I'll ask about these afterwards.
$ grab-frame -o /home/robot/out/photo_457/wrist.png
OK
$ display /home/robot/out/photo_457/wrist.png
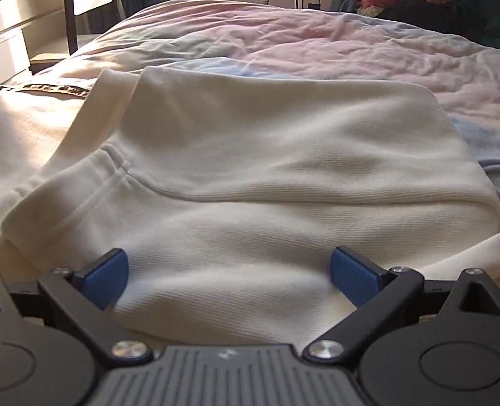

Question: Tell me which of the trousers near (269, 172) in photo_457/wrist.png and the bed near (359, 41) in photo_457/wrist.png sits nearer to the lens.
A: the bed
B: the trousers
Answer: B

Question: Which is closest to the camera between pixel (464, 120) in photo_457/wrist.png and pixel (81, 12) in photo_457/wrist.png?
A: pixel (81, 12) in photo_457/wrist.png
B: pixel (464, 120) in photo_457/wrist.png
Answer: B

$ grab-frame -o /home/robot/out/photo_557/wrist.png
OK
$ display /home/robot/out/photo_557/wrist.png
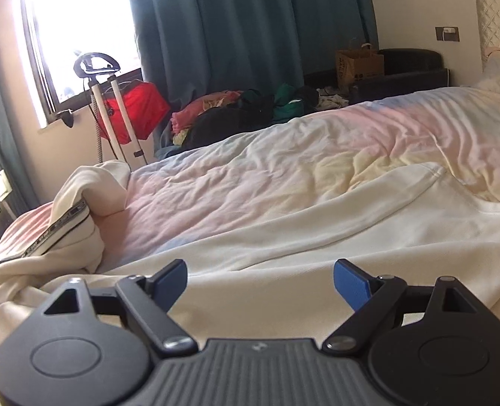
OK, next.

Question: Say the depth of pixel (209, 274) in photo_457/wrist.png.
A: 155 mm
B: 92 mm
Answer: A

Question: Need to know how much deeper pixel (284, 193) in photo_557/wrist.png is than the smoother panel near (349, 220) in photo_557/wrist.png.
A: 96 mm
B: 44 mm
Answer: A

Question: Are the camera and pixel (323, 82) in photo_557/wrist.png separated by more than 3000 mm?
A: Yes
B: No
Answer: B

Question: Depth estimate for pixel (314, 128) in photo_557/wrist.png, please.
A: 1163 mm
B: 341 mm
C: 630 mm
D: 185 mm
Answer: C

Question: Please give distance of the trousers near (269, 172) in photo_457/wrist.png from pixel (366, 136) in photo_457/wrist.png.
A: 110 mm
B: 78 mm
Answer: B

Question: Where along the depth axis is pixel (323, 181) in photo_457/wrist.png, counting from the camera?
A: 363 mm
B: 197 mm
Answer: B

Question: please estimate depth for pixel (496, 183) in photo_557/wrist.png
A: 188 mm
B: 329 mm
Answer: B

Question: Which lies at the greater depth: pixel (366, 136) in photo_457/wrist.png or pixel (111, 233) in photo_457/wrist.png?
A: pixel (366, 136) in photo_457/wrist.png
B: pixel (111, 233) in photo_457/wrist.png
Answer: A

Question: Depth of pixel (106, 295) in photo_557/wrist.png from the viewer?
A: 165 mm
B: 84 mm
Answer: B

